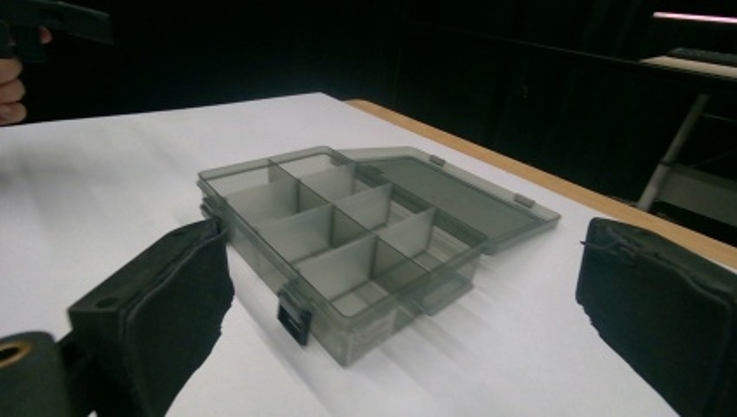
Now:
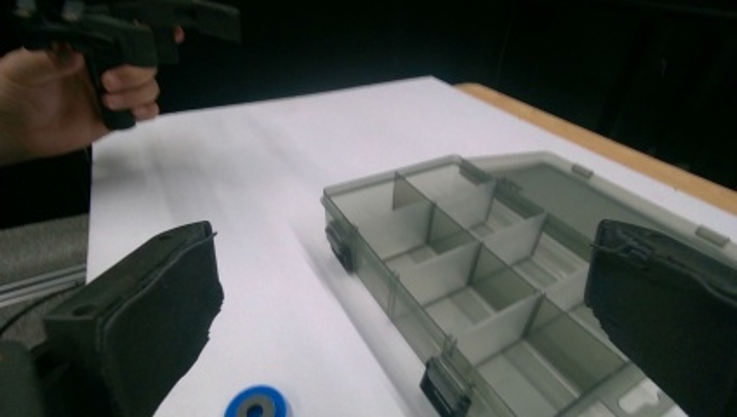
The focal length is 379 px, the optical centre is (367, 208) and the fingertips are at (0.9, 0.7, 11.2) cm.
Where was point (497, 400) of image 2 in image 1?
[330, 307]
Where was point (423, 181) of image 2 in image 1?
[294, 167]
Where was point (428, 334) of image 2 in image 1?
[281, 272]
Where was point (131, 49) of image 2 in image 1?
out of view
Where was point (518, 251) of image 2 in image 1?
[374, 217]
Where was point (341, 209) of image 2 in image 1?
[215, 188]
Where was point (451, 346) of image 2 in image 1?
[297, 276]
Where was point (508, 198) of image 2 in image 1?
[367, 178]
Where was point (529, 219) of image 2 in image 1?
[376, 188]
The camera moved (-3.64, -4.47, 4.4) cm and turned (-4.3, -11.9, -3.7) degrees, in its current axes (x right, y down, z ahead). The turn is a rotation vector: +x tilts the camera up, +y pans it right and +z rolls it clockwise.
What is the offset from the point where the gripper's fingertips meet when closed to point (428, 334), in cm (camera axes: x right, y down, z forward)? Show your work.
Same point in image 1: (281, 272)
Lens distortion: small
Without the rotation = (281, 272) rotated by (4.3, 11.9, 3.7) degrees = (359, 239)
Shift in y = 239 - 334 = -95 px
Pixels from centre = 239 - 208 = 31 px
Depth = (focal length * move down - pixels from centre * move ahead) / shift = (379 * (-4.47) - 31 * 4.4) / (-95) = (-1694.13 - 136.4) / (-95) = -1830.53 / (-95) = 19.3 cm
Right of the camera = (x - centre x) * depth / focal length = (428 - 367) * 19.3 / 379 = 3.1 cm
Down from the camera = (y - centre y) * depth / focal length = (334 - 208) * 19.3 / 379 = 6.4 cm
From the fingertips = (right, down, depth) - fingertips = (3.1, 6.4, 19.3) - (0.9, 0.7, 11.2) = (2.2, 5.7, 8.1) cm
Between the fingers? no
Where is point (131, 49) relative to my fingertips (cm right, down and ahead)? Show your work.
Same point in image 1: out of view, so can't triangulate
Depth ≈ 22.7 cm
Right of the camera ≈ -14.3 cm
Down from the camera ≈ -9.6 cm
From the fingertips = (right, down, depth) - fingertips = (-14.3, -9.6, 22.7) - (0.9, 0.7, 11.2) = (-15.2, -10.3, 11.5) cm
Between the fingers? no
